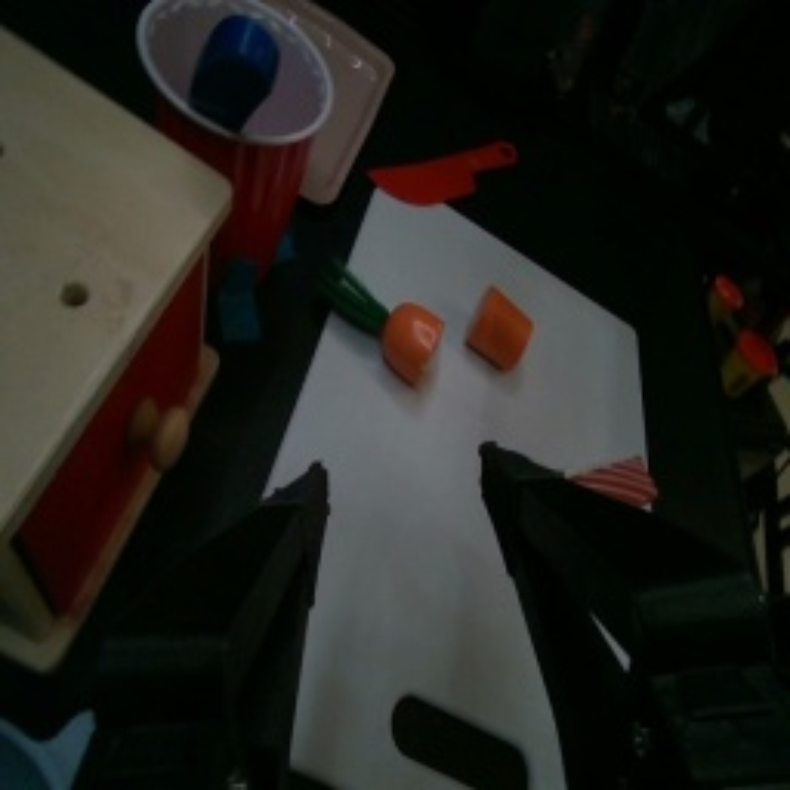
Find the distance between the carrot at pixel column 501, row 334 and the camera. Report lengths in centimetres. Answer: Close to 35.6 cm.
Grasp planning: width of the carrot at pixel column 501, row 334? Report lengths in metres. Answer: Around 0.043 m, I'd say.
